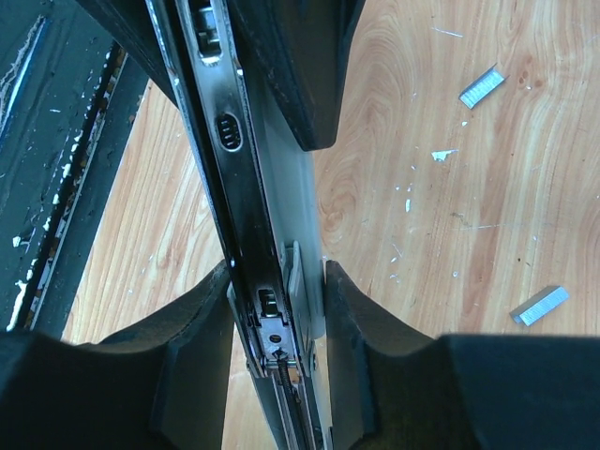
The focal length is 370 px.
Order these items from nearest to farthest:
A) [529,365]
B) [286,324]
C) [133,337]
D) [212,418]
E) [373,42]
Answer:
[529,365]
[133,337]
[212,418]
[286,324]
[373,42]

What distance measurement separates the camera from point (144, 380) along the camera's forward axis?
0.052m

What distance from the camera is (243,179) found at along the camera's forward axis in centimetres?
9.2

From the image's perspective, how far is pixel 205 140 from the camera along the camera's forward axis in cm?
8.8

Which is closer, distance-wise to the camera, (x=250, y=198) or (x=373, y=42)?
(x=250, y=198)

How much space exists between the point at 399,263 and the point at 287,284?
0.150 metres

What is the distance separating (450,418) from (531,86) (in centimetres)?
28.6

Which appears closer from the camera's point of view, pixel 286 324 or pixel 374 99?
pixel 286 324

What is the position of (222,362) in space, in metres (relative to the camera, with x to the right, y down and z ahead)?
(-0.022, 0.041, 0.106)

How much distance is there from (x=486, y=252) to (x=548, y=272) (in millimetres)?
40

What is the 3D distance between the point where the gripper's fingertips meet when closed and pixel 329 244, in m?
0.103

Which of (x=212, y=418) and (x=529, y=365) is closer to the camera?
(x=529, y=365)

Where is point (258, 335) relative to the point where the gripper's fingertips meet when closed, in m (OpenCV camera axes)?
(-0.006, 0.016, -0.033)

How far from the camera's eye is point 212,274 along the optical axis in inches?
5.05

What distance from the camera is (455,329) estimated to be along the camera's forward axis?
0.232 meters

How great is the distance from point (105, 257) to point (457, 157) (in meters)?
0.259

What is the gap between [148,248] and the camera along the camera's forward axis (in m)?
0.260

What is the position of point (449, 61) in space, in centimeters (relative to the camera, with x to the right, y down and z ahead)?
(10.9, -11.6, 26.0)

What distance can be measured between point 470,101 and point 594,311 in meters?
0.157

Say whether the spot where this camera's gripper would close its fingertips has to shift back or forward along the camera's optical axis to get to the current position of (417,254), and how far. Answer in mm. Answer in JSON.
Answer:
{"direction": "forward", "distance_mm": 92}

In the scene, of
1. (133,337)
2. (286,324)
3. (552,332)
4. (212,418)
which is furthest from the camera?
(552,332)

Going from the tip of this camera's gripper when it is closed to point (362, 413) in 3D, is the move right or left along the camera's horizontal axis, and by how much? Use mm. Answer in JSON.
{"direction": "right", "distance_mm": 17}

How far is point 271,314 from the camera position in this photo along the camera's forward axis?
0.369ft

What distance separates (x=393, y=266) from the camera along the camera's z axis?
24.2 cm

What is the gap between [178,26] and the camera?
7.7cm

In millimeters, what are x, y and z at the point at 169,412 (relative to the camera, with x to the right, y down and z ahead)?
(-22, 33, 63)

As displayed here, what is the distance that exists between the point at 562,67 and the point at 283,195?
0.259m
